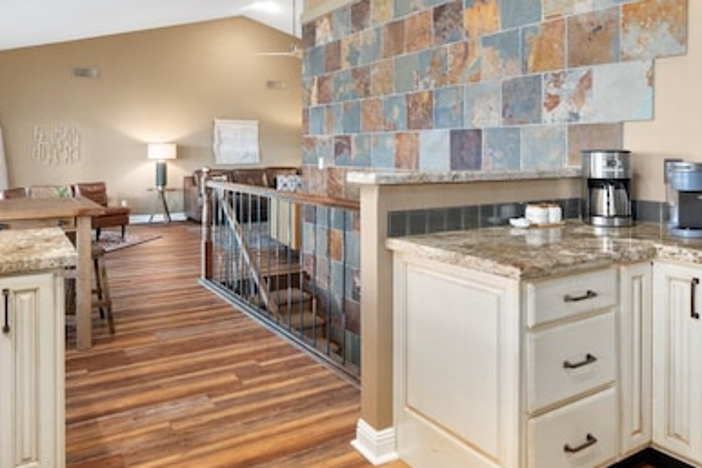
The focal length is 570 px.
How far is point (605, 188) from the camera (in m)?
2.518
